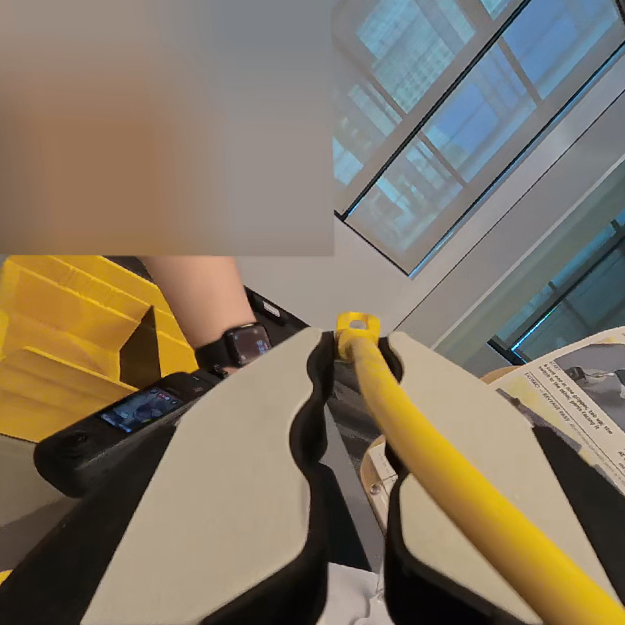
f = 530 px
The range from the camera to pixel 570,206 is 335.3 centimeters.
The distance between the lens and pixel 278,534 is 7.3 centimeters.
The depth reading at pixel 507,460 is 8.3 centimeters.
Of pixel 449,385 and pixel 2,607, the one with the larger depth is pixel 449,385.
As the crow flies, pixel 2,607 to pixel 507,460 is 7.3 centimeters.
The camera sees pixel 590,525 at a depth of 7.0 centimeters.
